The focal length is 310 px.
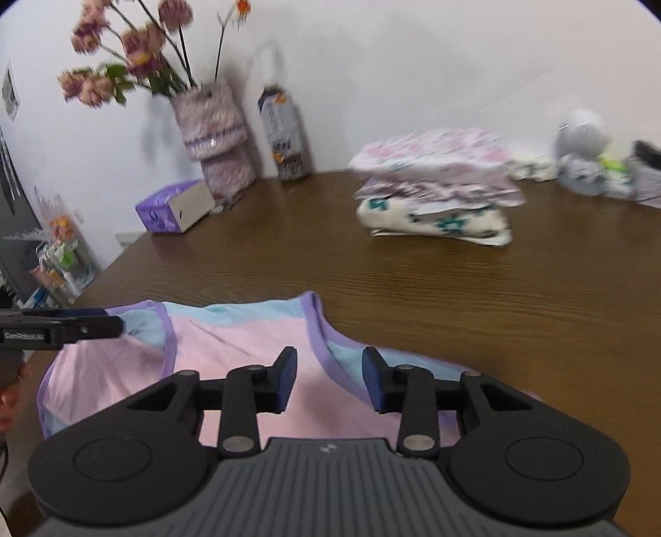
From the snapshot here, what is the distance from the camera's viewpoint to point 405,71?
42.5 centimetres

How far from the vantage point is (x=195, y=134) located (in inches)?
20.03

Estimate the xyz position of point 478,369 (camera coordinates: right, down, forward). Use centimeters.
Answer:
(11.2, 6.8, 20.7)

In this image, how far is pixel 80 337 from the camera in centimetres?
18.0

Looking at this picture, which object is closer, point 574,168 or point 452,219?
point 452,219

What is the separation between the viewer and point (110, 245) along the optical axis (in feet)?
4.135

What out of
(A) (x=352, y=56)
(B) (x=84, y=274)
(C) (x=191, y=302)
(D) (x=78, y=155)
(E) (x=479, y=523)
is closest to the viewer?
(E) (x=479, y=523)

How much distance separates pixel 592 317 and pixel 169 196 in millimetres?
619

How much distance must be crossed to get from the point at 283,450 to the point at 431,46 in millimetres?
553

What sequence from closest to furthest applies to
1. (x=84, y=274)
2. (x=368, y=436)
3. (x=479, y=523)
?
(x=479, y=523), (x=368, y=436), (x=84, y=274)

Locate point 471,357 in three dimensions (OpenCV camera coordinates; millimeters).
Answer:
(110, 61, 217)

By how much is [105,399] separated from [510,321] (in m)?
0.407

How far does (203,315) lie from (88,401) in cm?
18.1

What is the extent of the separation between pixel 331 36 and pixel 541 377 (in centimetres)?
57.6

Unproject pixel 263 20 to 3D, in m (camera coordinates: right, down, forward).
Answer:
(-0.128, -0.497, 0.427)

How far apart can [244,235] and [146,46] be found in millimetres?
386

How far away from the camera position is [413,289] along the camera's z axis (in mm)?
290

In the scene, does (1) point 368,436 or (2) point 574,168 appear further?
(2) point 574,168

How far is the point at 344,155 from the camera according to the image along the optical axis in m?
0.576

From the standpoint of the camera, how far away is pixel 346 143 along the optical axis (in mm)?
559

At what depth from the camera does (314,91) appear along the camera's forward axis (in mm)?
506

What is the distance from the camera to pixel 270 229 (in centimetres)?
44.7
